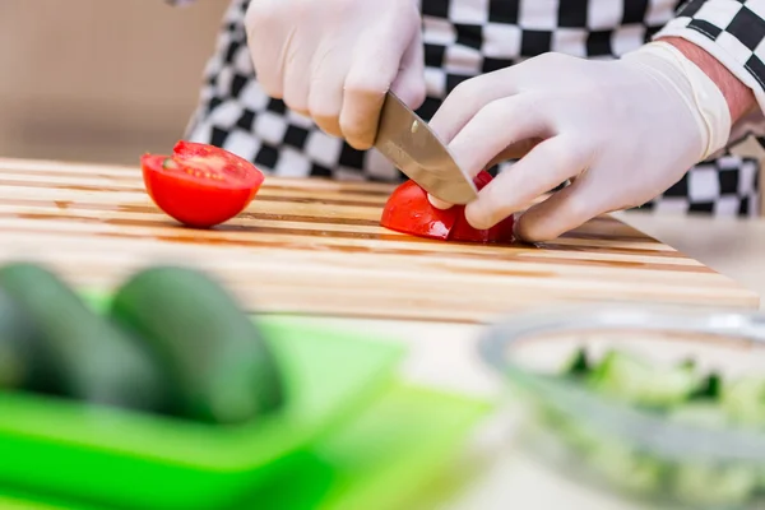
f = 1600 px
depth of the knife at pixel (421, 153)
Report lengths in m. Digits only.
0.93
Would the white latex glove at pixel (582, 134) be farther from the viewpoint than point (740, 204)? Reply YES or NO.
NO.
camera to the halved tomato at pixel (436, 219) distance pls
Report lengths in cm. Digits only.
94
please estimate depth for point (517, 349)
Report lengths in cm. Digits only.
59
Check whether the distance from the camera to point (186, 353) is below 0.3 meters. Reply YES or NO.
NO.
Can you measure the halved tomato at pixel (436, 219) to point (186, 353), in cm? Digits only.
40
